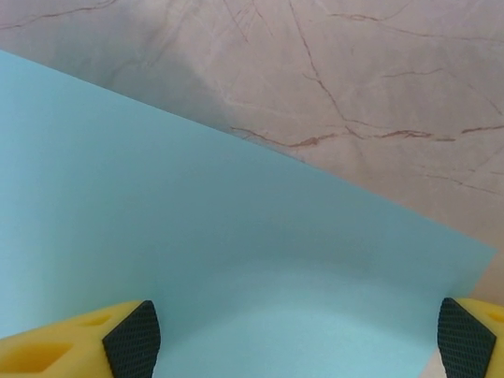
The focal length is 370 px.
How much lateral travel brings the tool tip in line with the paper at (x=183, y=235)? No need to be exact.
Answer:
left by 29 millimeters
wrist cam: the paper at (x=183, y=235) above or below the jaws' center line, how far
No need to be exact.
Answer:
up by 18 millimeters
